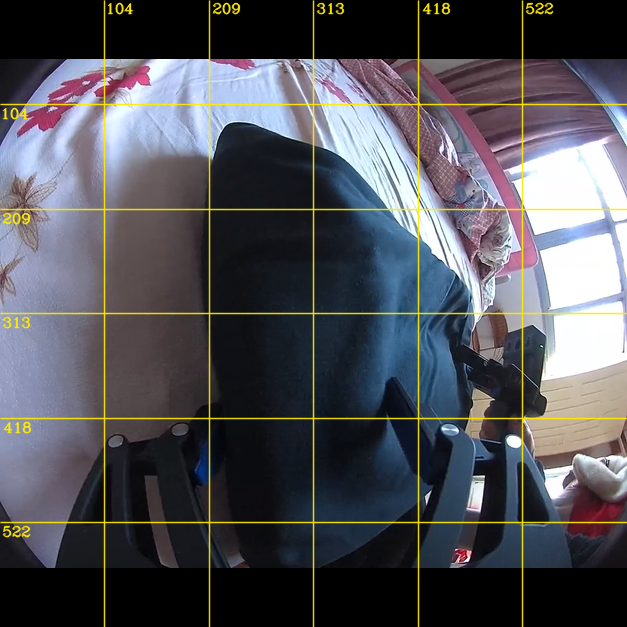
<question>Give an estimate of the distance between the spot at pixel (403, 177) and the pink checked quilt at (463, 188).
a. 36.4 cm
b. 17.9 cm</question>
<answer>a</answer>
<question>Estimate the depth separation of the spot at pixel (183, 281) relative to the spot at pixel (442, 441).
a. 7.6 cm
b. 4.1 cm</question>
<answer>b</answer>
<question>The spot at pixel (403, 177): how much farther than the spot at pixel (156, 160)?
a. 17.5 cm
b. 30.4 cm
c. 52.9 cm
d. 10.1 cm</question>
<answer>b</answer>
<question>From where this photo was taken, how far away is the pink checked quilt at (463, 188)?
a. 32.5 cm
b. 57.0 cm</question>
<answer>b</answer>
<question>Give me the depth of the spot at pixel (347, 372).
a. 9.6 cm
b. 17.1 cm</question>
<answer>a</answer>
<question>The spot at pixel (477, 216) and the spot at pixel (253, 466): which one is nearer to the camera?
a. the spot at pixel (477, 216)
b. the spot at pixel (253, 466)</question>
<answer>b</answer>
